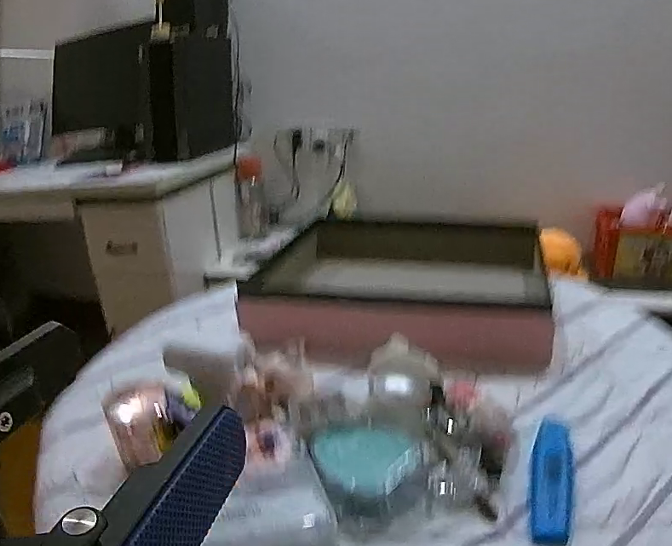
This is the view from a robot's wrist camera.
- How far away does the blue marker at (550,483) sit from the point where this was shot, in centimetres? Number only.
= 26.8
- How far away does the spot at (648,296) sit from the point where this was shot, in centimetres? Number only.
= 116.9
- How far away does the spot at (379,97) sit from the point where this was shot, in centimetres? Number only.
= 153.3
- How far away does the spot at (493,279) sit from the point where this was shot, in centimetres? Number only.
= 58.7
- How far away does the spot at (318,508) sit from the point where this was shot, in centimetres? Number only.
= 25.0
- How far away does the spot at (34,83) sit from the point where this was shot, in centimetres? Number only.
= 198.4
